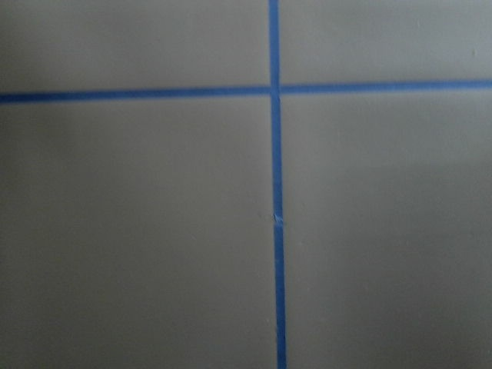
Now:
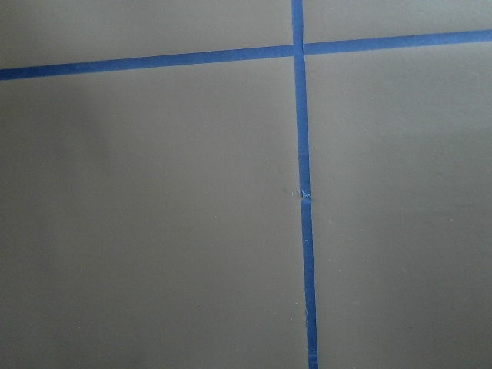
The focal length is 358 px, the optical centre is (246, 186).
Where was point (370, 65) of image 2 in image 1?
[337, 106]
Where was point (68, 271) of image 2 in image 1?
[47, 290]
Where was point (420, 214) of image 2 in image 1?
[379, 239]
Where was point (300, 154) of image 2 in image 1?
[274, 182]
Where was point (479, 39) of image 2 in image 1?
[429, 88]
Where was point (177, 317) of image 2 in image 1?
[155, 334]
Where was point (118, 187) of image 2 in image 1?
[102, 209]
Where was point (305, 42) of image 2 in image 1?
[281, 84]
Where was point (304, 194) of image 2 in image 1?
[277, 218]
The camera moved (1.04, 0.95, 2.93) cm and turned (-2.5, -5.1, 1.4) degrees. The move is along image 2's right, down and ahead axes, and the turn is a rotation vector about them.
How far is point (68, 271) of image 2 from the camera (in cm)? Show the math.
Same point in image 1: (47, 290)
Lens distortion: small
Without the rotation = (47, 290) rotated by (2.5, 5.1, -1.4) degrees = (91, 273)
Disparity in x = 91 - 68 = 23 px
Pixels from centre = 91 - 246 = -155 px
Depth = (focal length * move right - pixels from centre * move ahead) / disparity = (358 * 1.04 - (-155) * 2.93) / 23 = (372.32 - (-454.15)) / 23 = 826.47 / 23 = 35.9 cm
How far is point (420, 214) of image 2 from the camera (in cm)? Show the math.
Same point in image 1: (379, 239)
Lens distortion: small
Without the rotation = (379, 239) rotated by (2.5, 5.1, -1.4) degrees = (417, 221)
Disparity in y = 221 - 214 = 7 px, too small to triangulate
Depth by eye ≈ 34.1 cm
